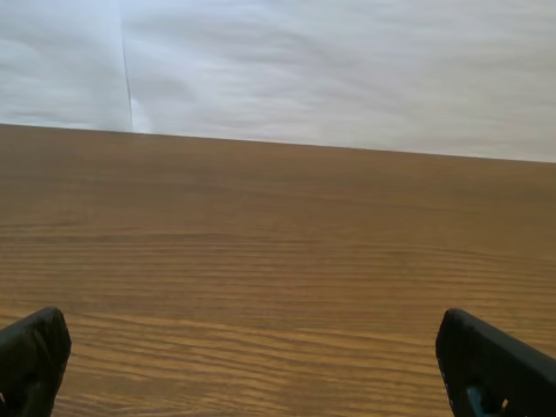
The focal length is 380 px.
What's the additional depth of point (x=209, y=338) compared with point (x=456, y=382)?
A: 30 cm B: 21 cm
B
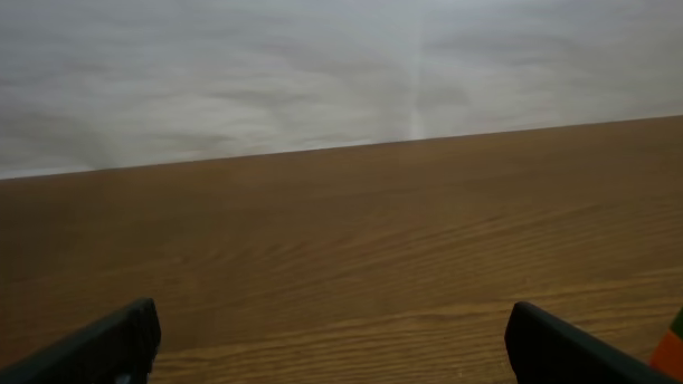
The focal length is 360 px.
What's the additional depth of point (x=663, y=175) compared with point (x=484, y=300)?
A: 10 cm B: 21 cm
B
